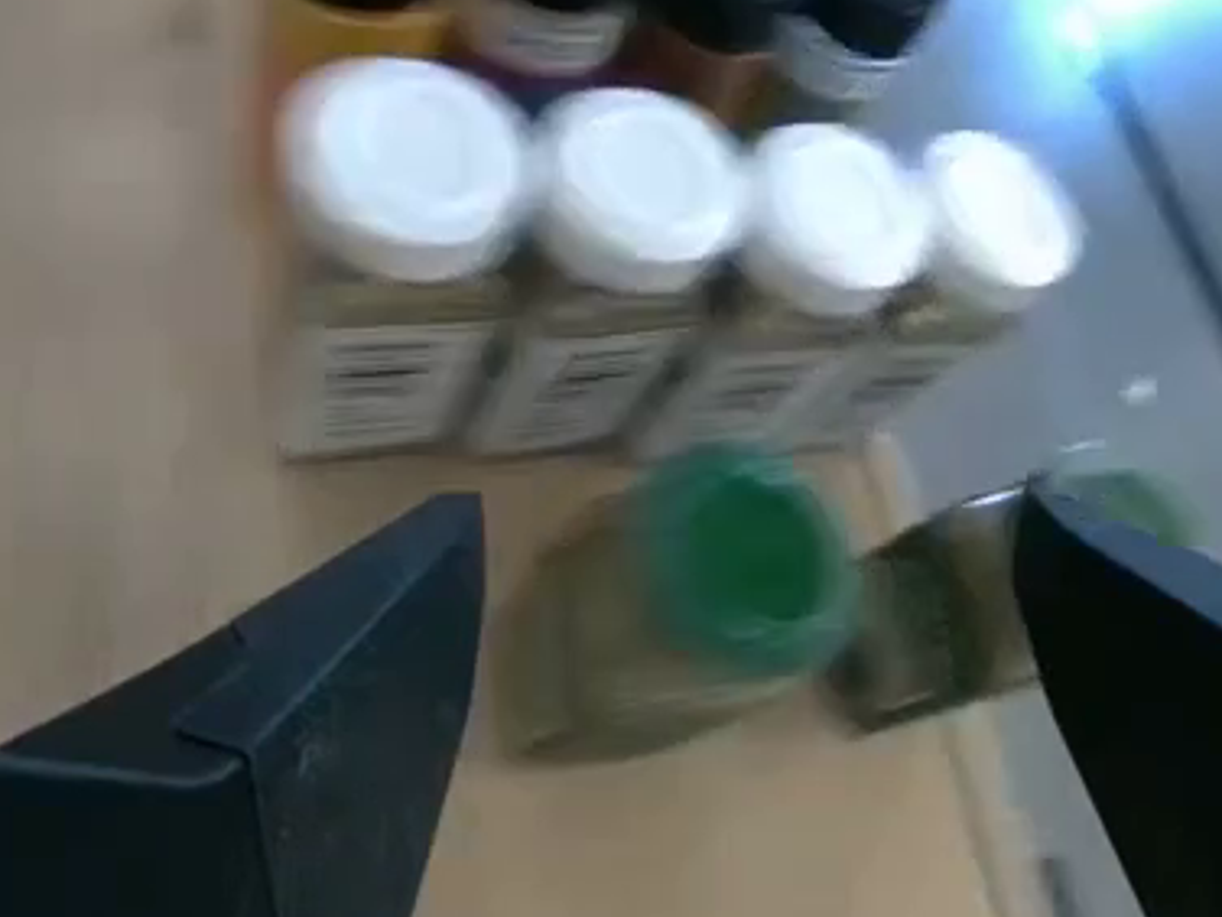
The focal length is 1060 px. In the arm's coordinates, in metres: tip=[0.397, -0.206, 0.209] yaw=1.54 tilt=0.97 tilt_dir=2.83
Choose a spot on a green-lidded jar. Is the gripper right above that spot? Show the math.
Green-lidded jar: at (684, 609)
Spot straight below the gripper: (385, 825)
Offset right in the image: about 0.022 m
Offset up in the image: about 0.017 m
Image right, in the arm's axes = (cos(yaw), sin(yaw)) = (cos(1.54), sin(1.54)) = (0.031, 1.000)
Image up, in the arm's axes = (-sin(yaw), cos(yaw)) = (-1.000, 0.031)
Move = offset right * image right + offset up * image up = 0.022 * (0.031, 1.000) + 0.017 * (-1.000, 0.031) = (-0.016, 0.023) m
Goal = tip + move = (0.397, -0.206) + (-0.016, 0.023) = (0.381, -0.183) m
Distance to move = sqrt((-0.016)^2 + 0.023^2) = 0.028 m
Lined up (within 0.02 m)? 0.028 >= 0.02, so no
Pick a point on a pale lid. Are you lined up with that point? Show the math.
Pale lid: at (401, 151)
Spot straight below the gripper: (385, 825)
Offset right in the image: about -0.037 m
Offset up in the image: about 0.095 m
Image right, in the arm's axes = (cos(yaw), sin(yaw)) = (cos(1.54), sin(1.54)) = (0.031, 1.000)
Image up, in the arm's axes = (-sin(yaw), cos(yaw)) = (-1.000, 0.031)
Move = offset right * image right + offset up * image up = -0.037 * (0.031, 1.000) + 0.095 * (-1.000, 0.031) = (-0.096, -0.034) m
Goal = tip + move = (0.397, -0.206) + (-0.096, -0.034) = (0.301, -0.240) m
Distance to move = sqrt((-0.096)^2 + (-0.034)^2) = 0.102 m
Lined up (within 0.02 m)? 0.102 >= 0.02, so no
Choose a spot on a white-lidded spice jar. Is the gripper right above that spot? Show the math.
White-lidded spice jar: at (836, 225)
Spot straight below the gripper: (385, 825)
Offset right in the image: about 0.055 m
Offset up in the image: about 0.103 m
Image right, in the arm's axes = (cos(yaw), sin(yaw)) = (cos(1.54), sin(1.54)) = (0.031, 1.000)
Image up, in the arm's axes = (-sin(yaw), cos(yaw)) = (-1.000, 0.031)
Move = offset right * image right + offset up * image up = 0.055 * (0.031, 1.000) + 0.103 * (-1.000, 0.031) = (-0.101, 0.058) m
Goal = tip + move = (0.397, -0.206) + (-0.101, 0.058) = (0.296, -0.148) m
Distance to move = sqrt((-0.101)^2 + 0.058^2) = 0.116 m
Lined up (within 0.02 m)? 0.116 >= 0.02, so no
